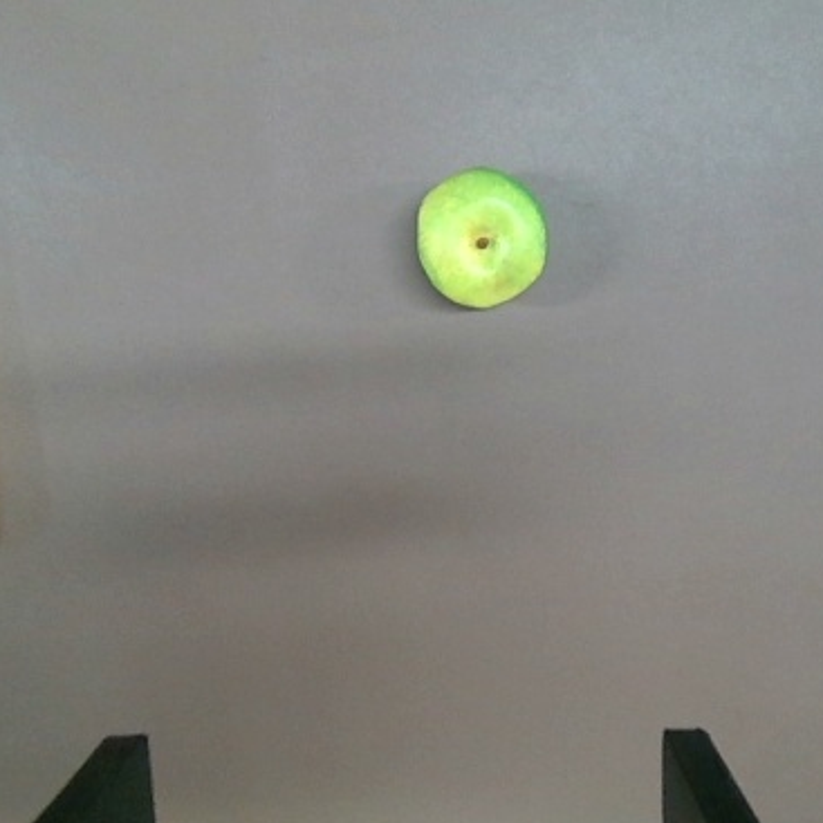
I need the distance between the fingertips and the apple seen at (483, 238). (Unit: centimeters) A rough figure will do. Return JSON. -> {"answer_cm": 36}
